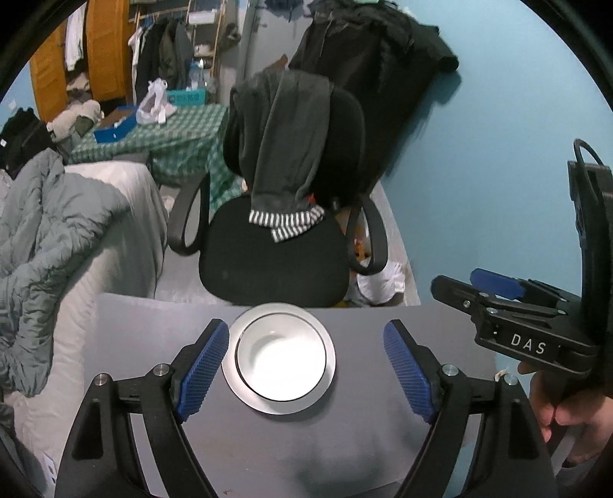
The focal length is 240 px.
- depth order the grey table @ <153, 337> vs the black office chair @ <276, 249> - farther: The black office chair
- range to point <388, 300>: 900 mm
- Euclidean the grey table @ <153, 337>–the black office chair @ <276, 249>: 469 mm
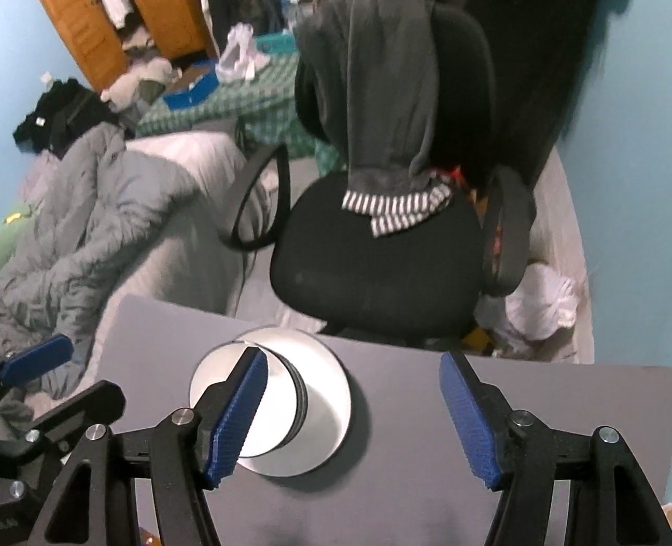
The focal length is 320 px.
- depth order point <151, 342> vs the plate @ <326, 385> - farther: Point <151, 342>
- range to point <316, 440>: 300 mm
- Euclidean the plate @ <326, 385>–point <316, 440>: 64 mm
